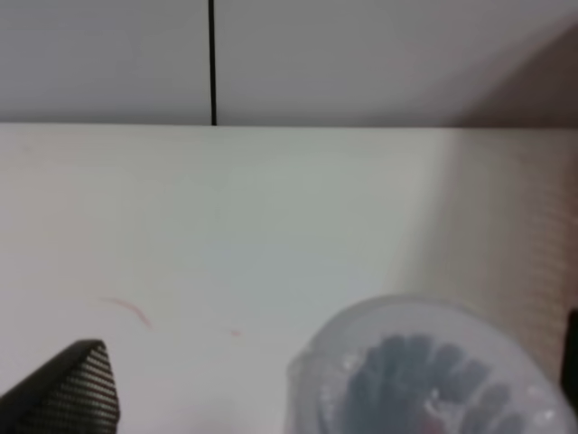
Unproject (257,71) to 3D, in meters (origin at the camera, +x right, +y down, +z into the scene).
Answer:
(-0.029, -0.119, 0.439)

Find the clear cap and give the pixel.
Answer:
[424, 371]

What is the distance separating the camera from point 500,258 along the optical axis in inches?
14.32

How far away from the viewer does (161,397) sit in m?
0.250

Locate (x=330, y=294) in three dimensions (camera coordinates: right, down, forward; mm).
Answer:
(21, 43, 318)

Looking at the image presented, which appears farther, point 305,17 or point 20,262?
point 305,17

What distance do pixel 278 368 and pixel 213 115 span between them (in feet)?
0.827

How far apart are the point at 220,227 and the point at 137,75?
0.512 ft

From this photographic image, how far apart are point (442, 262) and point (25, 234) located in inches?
9.93

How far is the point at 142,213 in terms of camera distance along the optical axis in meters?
0.345

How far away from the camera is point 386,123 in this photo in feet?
1.626

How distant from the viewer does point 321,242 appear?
352mm

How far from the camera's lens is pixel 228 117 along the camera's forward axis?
46.1cm

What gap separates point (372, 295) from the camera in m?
0.323

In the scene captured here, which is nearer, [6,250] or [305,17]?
[6,250]

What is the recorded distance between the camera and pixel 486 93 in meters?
0.478

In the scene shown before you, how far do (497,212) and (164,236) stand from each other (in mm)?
239

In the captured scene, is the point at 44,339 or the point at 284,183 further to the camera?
the point at 284,183
